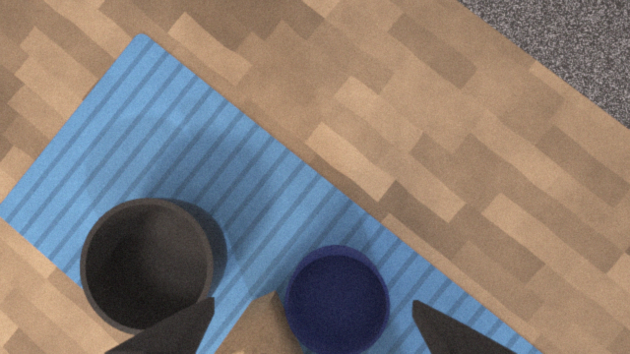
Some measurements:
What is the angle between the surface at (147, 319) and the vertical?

2 deg

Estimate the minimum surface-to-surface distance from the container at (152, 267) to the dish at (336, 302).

5.7 cm

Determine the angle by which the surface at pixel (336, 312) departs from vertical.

90 deg

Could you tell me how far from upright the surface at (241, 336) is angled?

0 deg

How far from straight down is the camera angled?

4 deg

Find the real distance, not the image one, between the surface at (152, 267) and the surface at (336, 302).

16.9 cm

